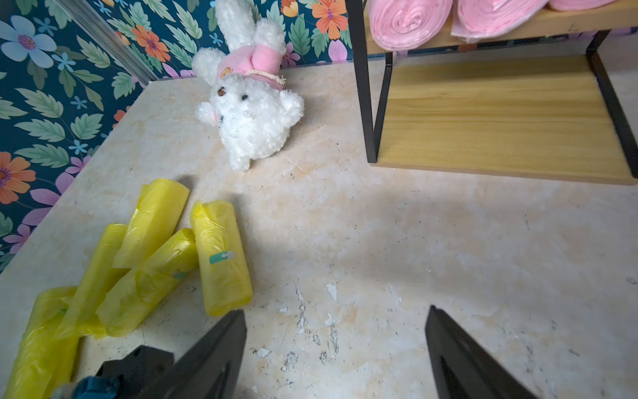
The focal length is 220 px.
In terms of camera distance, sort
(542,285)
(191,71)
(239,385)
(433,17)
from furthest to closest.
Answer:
(191,71) → (239,385) → (542,285) → (433,17)

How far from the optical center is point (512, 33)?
151mm

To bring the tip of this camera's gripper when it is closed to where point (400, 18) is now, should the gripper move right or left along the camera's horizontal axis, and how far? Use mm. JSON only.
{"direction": "right", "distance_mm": 39}

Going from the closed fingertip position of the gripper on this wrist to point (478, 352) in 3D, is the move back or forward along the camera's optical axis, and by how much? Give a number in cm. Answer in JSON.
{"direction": "back", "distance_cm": 3.1}

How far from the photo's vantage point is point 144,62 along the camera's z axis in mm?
636

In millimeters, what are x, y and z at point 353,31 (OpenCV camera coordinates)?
(19, -118, 173)

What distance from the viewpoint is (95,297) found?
293 millimetres

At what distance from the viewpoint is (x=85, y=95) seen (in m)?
0.565

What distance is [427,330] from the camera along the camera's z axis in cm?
8.9

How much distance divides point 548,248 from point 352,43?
273 millimetres

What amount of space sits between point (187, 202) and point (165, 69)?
0.481m

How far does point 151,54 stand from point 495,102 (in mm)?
811

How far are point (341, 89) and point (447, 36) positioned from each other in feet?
0.943

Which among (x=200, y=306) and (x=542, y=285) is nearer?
(x=542, y=285)

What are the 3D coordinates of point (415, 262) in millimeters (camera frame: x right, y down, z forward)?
(100, 74, 259)

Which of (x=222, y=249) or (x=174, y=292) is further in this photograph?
(x=174, y=292)

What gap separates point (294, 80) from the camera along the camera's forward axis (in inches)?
18.78

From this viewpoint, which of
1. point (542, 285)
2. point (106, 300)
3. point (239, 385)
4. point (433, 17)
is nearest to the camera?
point (433, 17)

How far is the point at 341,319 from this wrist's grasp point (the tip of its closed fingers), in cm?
17.7

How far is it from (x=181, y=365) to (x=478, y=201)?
1.007 ft

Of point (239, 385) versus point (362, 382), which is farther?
point (239, 385)

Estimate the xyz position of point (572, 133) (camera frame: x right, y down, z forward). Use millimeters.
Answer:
(294, -68, 269)

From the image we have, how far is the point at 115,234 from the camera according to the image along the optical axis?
33.6cm

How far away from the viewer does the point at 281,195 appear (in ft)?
1.145

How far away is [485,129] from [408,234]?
172mm

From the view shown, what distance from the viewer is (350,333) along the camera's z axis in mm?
244

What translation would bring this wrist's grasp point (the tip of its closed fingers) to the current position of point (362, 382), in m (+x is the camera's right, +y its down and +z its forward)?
(0.027, 0.124, 0.128)
